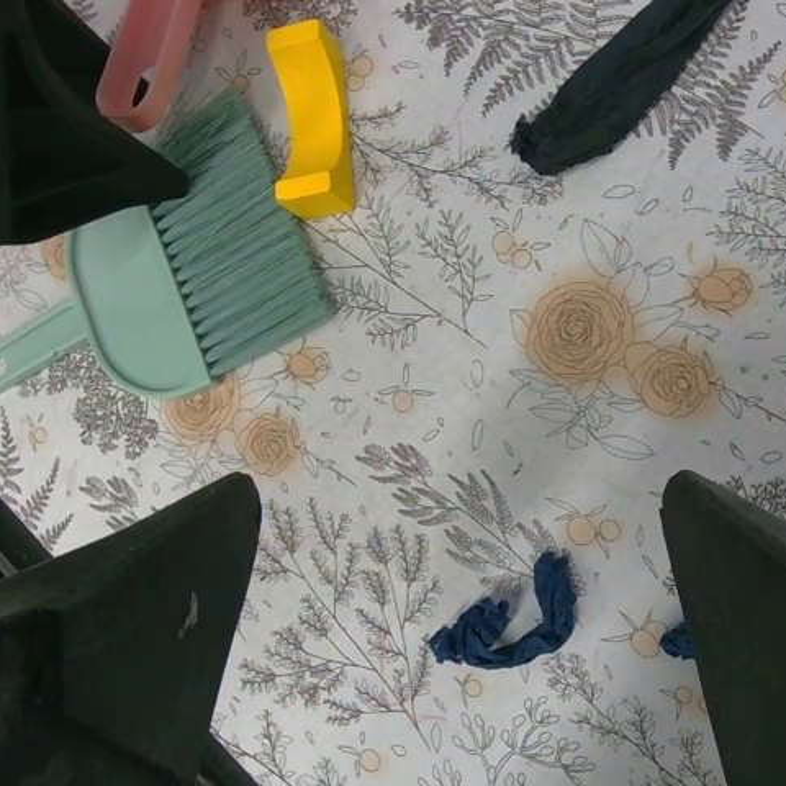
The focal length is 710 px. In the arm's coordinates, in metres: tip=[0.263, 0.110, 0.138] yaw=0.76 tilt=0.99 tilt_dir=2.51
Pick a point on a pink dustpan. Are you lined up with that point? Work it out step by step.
Pink dustpan: at (151, 45)
Going straight down, the gripper lands at: (552, 478)
Gap right in the picture ≈ -0.162 m
Gap up in the picture ≈ 0.183 m
Picture right, in the arm's axes = (cos(yaw), sin(yaw)) = (cos(0.76), sin(0.76)) = (0.725, 0.689)
Picture up, in the arm's axes = (-sin(yaw), cos(yaw)) = (-0.689, 0.725)
Move = gap right × picture right + gap up × picture up = -0.162 × (0.725, 0.689) + 0.183 × (-0.689, 0.725) = (-0.244, 0.021) m
New position = tip + move = (0.263, 0.110) + (-0.244, 0.021) = (0.019, 0.131) m
Length of the move = √((-0.244)² + 0.021²) = 0.245 m
Lined up (within 0.02 m)? 0.245 ≥ 0.02, so no
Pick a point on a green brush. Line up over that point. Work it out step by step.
Green brush: at (198, 287)
Going straight down, the gripper lands at: (552, 478)
Gap right in the picture ≈ -0.156 m
Gap up in the picture ≈ 0.085 m
Picture right, in the arm's axes = (cos(yaw), sin(yaw)) = (cos(0.76), sin(0.76)) = (0.725, 0.689)
Picture up, in the arm's axes = (-sin(yaw), cos(yaw)) = (-0.689, 0.725)
Move = gap right × picture right + gap up × picture up = -0.156 × (0.725, 0.689) + 0.085 × (-0.689, 0.725) = (-0.172, -0.046) m
New position = tip + move = (0.263, 0.110) + (-0.172, -0.046) = (0.091, 0.064) m
Length of the move = √((-0.172)² + (-0.046)²) = 0.178 m
Lined up to begin with (within 0.02 m)? 0.178 ≥ 0.02, so no
